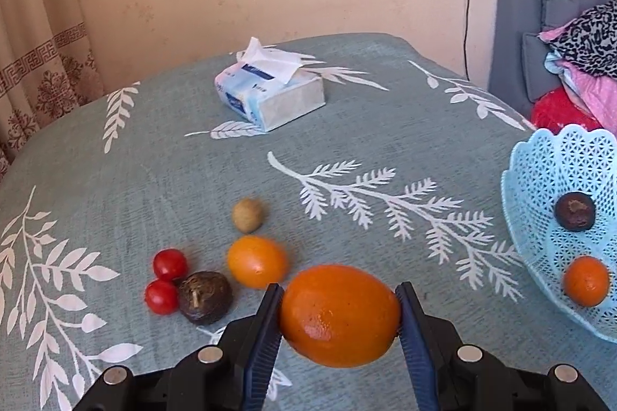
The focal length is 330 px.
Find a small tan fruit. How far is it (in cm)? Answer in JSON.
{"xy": [249, 212], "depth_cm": 25.9}
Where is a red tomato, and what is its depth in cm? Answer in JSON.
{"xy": [168, 263], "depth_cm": 22.2}
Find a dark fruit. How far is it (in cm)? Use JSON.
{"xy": [574, 210], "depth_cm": 23.0}
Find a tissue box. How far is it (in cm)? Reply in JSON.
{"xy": [267, 101], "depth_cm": 34.5}
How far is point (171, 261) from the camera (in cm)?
22.4
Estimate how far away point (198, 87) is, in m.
0.448
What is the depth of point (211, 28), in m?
0.944
